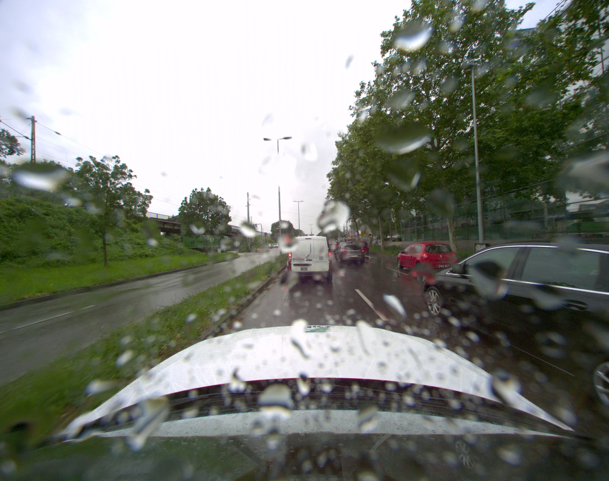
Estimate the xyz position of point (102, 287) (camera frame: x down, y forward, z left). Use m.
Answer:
(2.16, 10.34, 9.35)

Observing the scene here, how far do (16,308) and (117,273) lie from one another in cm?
504

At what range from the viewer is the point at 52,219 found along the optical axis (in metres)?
20.4

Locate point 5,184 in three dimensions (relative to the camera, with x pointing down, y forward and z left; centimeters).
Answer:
(-1265, 5316, 7066)

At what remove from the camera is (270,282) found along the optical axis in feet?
28.2

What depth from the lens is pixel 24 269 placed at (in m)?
12.7

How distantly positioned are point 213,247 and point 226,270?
38.8 meters

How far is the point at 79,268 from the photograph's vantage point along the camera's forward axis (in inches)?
552

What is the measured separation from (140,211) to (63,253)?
577 cm

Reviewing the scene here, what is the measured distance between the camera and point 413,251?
436 inches

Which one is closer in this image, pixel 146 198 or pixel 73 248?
pixel 146 198

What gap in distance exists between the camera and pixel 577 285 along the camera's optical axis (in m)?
2.17

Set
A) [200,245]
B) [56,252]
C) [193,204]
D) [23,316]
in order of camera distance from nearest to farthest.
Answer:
1. [23,316]
2. [56,252]
3. [193,204]
4. [200,245]

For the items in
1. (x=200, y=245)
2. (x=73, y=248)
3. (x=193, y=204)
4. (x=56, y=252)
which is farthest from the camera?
(x=200, y=245)

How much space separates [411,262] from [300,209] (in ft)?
20.9

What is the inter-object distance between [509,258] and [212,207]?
96.3 feet

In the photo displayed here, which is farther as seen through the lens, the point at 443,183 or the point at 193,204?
the point at 193,204

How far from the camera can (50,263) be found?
1431 cm

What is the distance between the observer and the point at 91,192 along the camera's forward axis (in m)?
13.2

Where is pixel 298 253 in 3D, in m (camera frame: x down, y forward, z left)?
(0.53, 8.44, 0.40)

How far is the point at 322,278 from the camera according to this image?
8.38 meters

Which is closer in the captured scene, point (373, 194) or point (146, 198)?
point (146, 198)

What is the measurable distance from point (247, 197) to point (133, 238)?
27086mm
